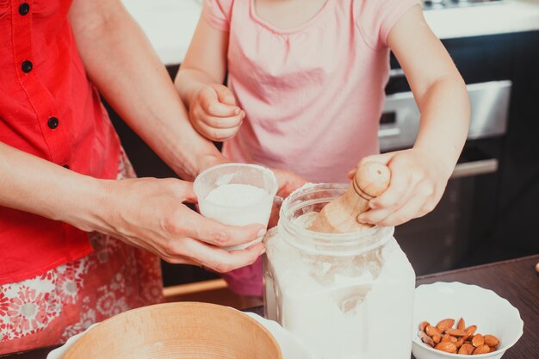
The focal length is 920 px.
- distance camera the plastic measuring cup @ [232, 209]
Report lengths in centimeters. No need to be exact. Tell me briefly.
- The camera is 84 centimetres from the plastic measuring cup @ [232, 209].
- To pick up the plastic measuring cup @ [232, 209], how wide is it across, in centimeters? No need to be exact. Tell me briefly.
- roughly 8 centimetres
